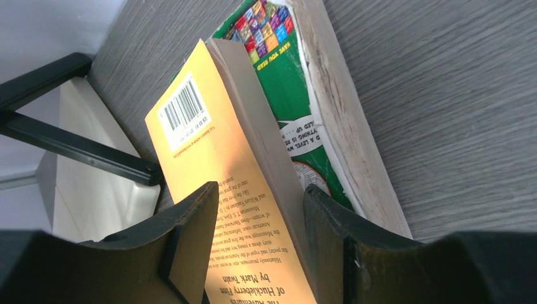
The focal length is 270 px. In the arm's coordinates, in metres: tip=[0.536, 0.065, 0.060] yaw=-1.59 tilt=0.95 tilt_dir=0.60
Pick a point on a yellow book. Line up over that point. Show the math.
Yellow book: pixel (213, 128)
Going straight down, the gripper lands at: (259, 188)
Offset right in the picture ~ -0.028 m
Offset up in the picture ~ 0.031 m
Picture right, in the arm's axes = (cos(yaw), sin(yaw)) = (cos(-1.59), sin(-1.59)) = (-0.019, -1.000)
Picture up, in the arm's axes = (-sin(yaw), cos(yaw)) = (1.000, -0.019)
Move = offset right * picture right + offset up * picture up = -0.028 * (-0.019, -1.000) + 0.031 * (1.000, -0.019) = (0.032, 0.027) m
Goal = tip + move = (0.536, 0.065) + (0.032, 0.027) = (0.568, 0.092) m
Length of the move = sqrt(0.032**2 + 0.027**2) = 0.042 m
Already lined up (within 0.02 m)? 0.042 >= 0.02, so no
